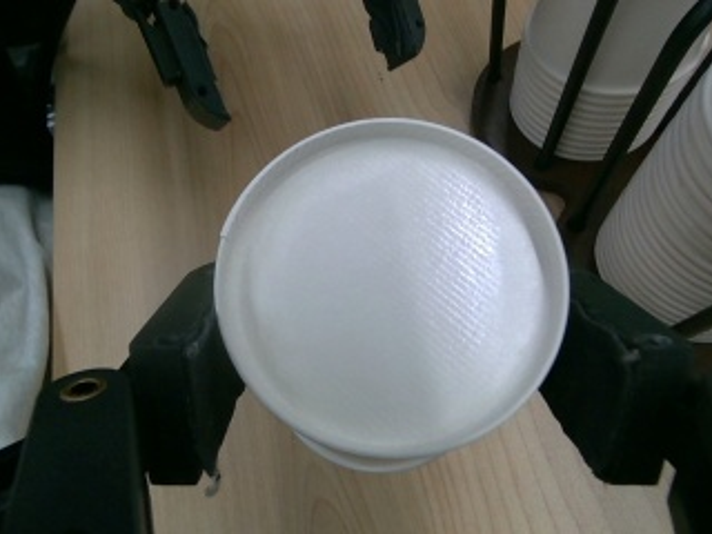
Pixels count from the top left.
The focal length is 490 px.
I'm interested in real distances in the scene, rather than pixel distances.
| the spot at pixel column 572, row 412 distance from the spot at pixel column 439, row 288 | 3 centimetres |
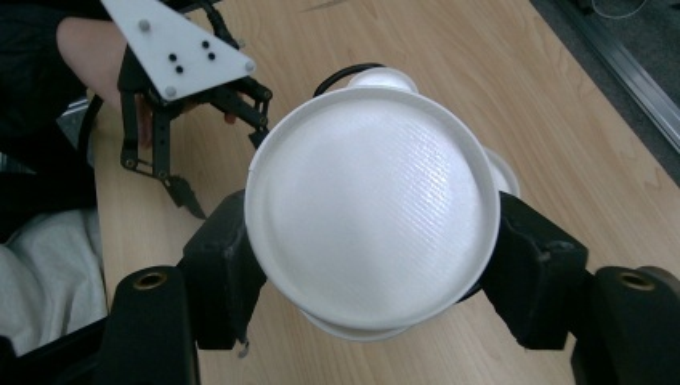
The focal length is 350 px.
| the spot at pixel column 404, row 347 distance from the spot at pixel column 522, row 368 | 10 centimetres |
